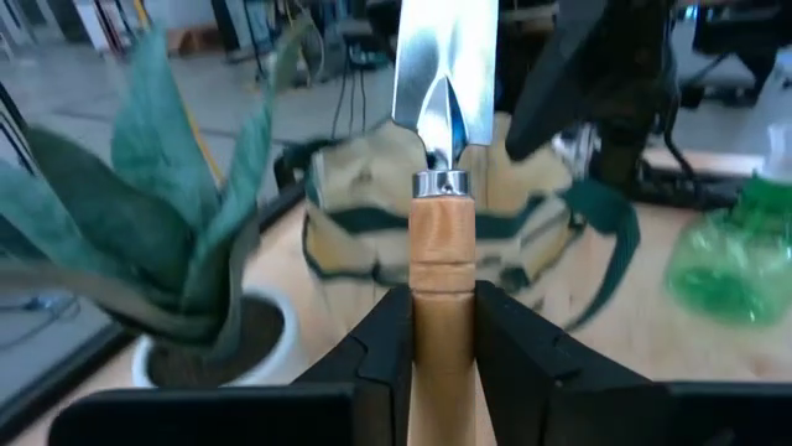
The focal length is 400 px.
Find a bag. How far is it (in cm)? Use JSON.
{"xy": [371, 211], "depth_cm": 22.2}
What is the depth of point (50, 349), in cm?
145.3
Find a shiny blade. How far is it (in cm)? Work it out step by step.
Position in the image: (446, 62)
Opposite edges: (395, 80), (494, 84)
Size in pixels = sqrt((494 - 395)^2 + (84 - 80)^2) = 99 px
Physical size: about 2.4 cm
Depth = focal length * physical size / size in pixels = 400 * 2.4 / 99 = 9.7 cm
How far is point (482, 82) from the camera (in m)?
0.098
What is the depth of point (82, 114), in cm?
364.1
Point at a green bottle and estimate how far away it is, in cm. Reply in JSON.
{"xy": [730, 254], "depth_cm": 30.9}
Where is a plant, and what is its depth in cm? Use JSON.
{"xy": [149, 248], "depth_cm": 18.5}
